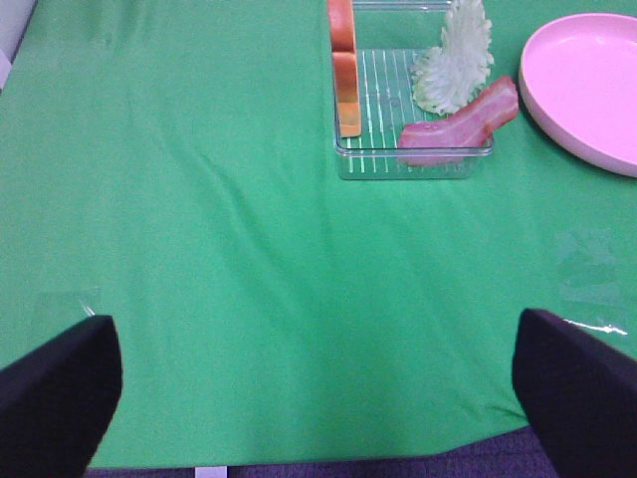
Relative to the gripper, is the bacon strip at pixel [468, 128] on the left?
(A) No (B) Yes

A

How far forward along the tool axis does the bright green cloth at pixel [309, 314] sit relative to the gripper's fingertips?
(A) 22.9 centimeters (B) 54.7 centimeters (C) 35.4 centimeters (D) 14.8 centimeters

A

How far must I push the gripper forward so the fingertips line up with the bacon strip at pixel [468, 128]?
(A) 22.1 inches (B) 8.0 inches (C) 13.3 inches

C

